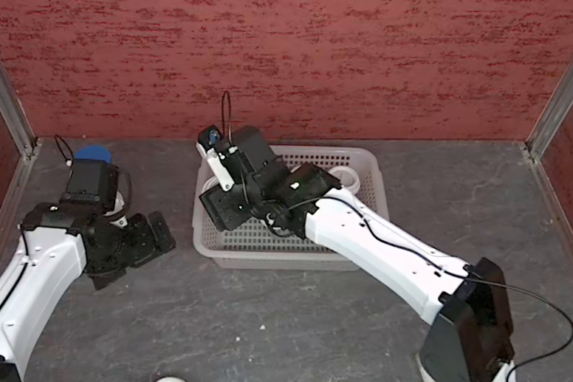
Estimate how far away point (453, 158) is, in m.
1.221
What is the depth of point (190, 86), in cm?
115.5
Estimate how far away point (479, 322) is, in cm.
57.6
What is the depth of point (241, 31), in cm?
104.5
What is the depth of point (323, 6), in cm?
100.4
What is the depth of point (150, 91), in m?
1.158
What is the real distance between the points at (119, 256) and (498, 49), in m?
0.847
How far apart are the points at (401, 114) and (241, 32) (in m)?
0.416
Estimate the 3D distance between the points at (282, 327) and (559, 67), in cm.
78.6
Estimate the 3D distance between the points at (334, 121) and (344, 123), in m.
0.024
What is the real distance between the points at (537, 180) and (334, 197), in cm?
80.9
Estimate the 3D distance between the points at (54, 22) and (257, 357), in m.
0.735
